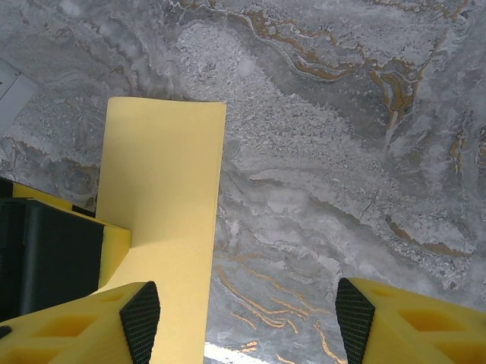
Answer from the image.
Say the depth of the paper located at (167, 190). [cm] Answer: 20.9 cm
Say the depth of the point at (322, 100). [cm] Answer: 17.5 cm
Say the depth of the point at (326, 117). [cm] Answer: 17.3 cm
Say the depth of the point at (471, 180). [cm] Answer: 14.3 cm
